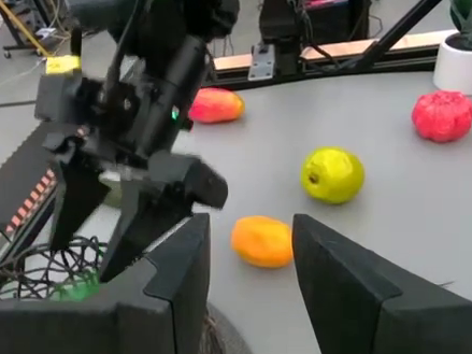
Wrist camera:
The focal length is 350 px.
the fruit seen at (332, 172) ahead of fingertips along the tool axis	288 mm.
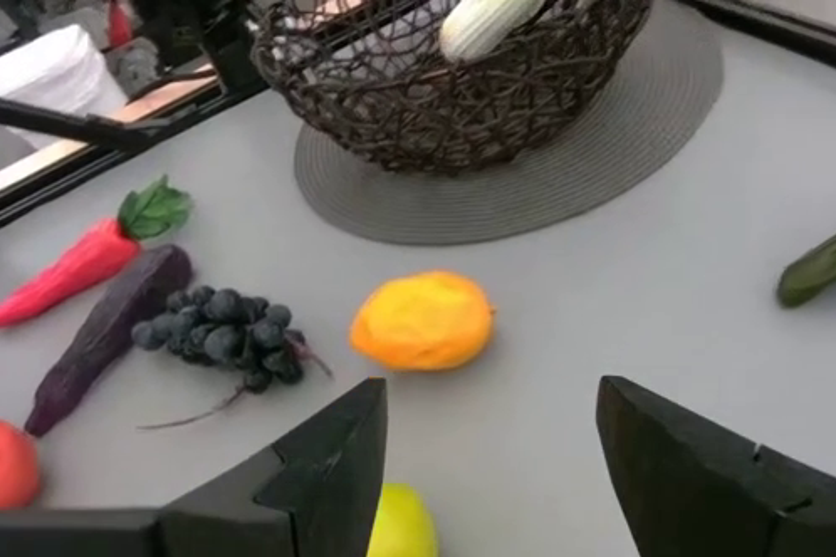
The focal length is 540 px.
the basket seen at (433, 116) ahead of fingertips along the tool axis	255 mm.
